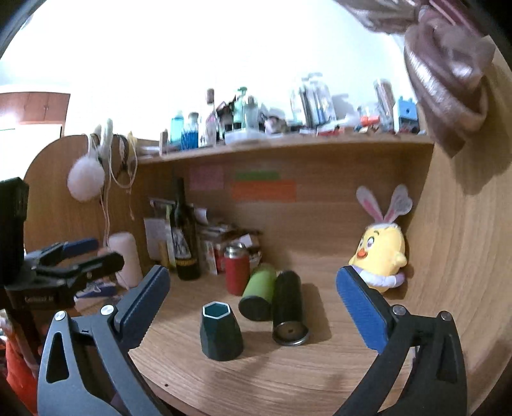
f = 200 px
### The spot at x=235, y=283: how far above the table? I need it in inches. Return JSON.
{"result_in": 1.6}

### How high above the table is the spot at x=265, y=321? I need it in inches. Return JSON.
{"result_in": 0.0}

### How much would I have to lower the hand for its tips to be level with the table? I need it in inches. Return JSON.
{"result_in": 9.0}

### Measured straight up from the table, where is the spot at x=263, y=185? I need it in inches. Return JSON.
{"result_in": 10.5}

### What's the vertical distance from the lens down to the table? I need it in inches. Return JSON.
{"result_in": 11.3}

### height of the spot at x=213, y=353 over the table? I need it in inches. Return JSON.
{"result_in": 0.8}

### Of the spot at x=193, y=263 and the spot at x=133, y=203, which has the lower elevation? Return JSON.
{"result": "spot at x=193, y=263"}

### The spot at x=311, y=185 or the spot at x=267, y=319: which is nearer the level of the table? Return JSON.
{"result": "spot at x=267, y=319"}

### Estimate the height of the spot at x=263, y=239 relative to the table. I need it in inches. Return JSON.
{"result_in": 3.7}

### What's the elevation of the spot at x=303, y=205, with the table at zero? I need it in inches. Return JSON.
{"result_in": 8.2}

